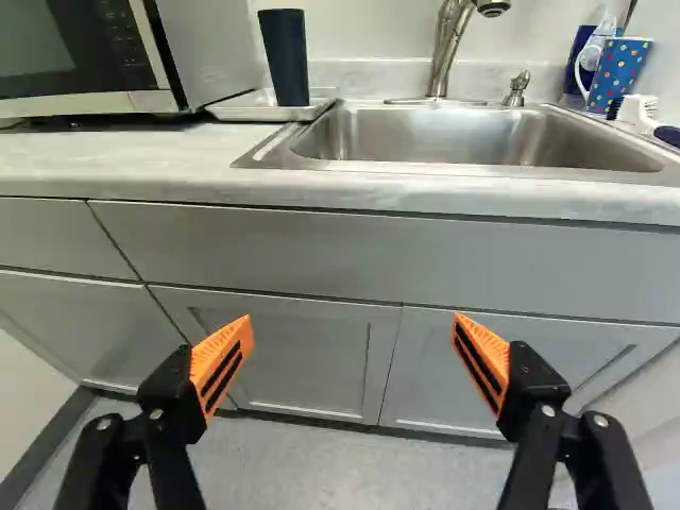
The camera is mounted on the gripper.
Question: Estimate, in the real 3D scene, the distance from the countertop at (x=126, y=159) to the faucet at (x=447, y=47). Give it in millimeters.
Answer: Approximately 674 mm.

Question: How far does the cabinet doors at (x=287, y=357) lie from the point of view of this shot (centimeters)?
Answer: Approximately 59.4 cm.

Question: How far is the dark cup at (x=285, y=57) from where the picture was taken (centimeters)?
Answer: Approximately 48.7 cm.

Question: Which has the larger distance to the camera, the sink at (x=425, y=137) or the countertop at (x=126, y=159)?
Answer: The sink.

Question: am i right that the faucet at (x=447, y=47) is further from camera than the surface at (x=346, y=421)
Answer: No.

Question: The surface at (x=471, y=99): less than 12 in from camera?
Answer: No.

